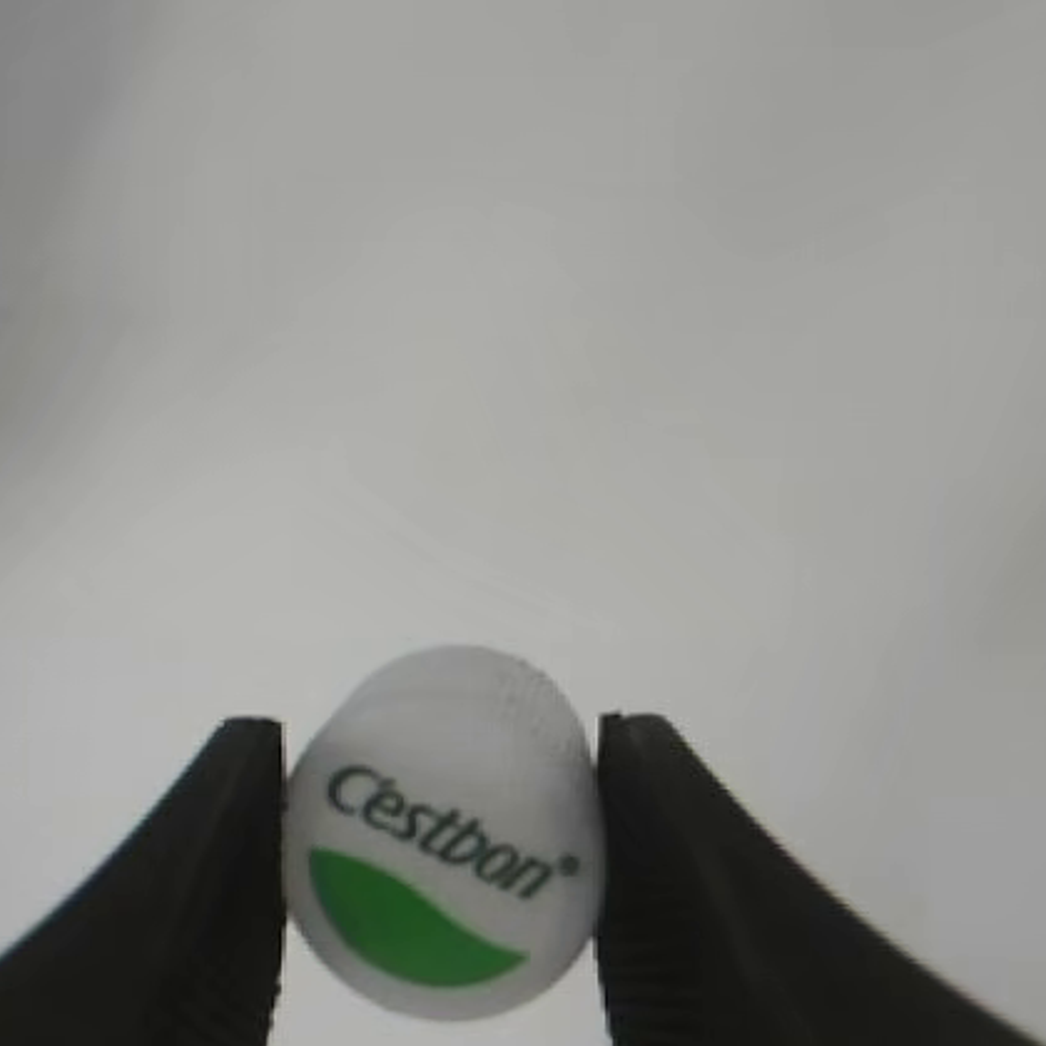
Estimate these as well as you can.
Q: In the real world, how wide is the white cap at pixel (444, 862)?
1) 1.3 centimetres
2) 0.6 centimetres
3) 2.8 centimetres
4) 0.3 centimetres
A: 3)
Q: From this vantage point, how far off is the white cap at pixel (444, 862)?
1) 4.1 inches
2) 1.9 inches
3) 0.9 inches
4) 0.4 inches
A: 1)
